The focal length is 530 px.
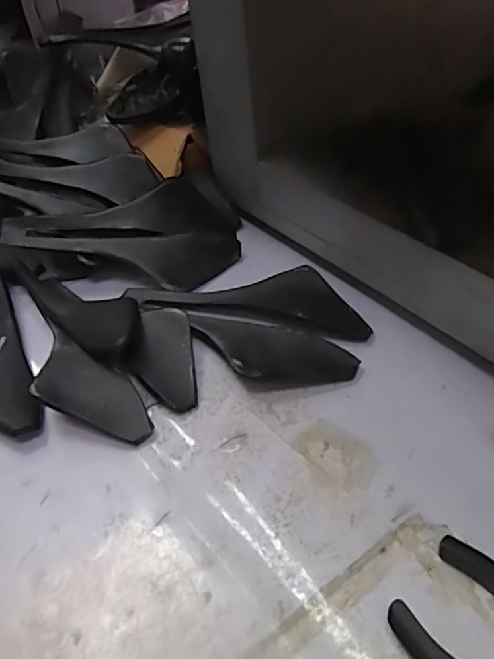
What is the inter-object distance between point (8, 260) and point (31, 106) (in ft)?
0.760

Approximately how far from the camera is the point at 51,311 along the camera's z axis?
47.0 cm

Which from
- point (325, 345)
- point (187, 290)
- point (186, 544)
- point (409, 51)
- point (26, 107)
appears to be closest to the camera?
point (186, 544)

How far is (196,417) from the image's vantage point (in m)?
0.402

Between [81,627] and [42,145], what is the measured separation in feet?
1.564

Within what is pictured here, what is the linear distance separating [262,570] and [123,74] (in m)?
0.639

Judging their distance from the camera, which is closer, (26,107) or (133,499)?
(133,499)

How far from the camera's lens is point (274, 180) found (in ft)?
1.728

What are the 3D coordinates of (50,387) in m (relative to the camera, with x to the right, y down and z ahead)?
(-0.149, 0.043, 0.403)

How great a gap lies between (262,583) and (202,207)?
1.226ft

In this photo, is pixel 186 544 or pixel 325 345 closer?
pixel 186 544

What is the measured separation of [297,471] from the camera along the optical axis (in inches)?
14.19

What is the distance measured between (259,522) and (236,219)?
0.374 meters

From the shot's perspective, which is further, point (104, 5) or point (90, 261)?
point (104, 5)

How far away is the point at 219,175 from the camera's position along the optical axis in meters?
0.613

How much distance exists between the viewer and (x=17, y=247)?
1.693ft

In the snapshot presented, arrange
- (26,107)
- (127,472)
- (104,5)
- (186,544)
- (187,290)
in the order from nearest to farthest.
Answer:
(186,544) < (127,472) < (187,290) < (26,107) < (104,5)

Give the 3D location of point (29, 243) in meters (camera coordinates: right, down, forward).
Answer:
(-0.213, -0.085, 0.513)

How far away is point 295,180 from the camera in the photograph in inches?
20.35

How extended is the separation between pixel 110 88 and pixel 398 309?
19.80 inches

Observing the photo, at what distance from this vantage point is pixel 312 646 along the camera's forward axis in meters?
0.281

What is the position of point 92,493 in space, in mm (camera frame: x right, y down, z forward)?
(-104, 110, 361)

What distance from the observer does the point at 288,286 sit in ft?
1.576
